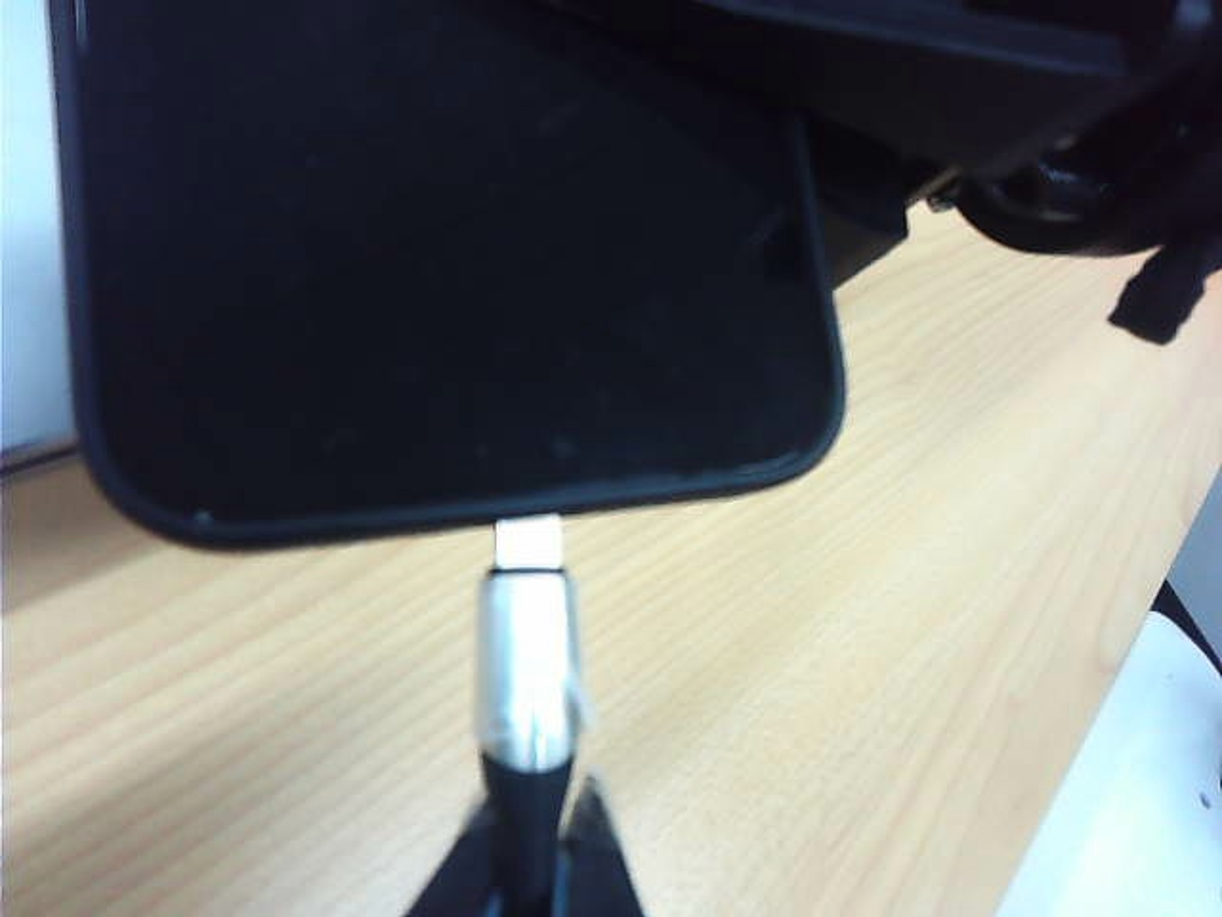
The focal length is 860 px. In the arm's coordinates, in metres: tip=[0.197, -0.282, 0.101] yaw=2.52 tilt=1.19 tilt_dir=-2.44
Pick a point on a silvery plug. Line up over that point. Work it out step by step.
Silvery plug: pixel (531, 660)
Going straight down, the gripper lands at: (335, 897)
Offset right in the image ≈ -0.011 m (measured parallel to the ground, though from here the point appears right of the landing spot)
Offset up in the image ≈ 0.010 m
Image right, in the arm's axes = (cos(yaw), sin(yaw)) = (cos(2.52), sin(2.52)) = (-0.813, 0.582)
Image up, in the arm's axes = (-sin(yaw), cos(yaw)) = (-0.582, -0.813)
Move = offset right × image right + offset up × image up = -0.011 × (-0.813, 0.582) + 0.010 × (-0.582, -0.813) = (0.003, -0.015) m
Goal = tip + move = (0.197, -0.282) + (0.003, -0.015) = (0.200, -0.297) m
Distance to move = √(0.003² + (-0.015)²) = 0.015 m
Lined up already (within 0.02 m)? 0.015 < 0.02, so yes
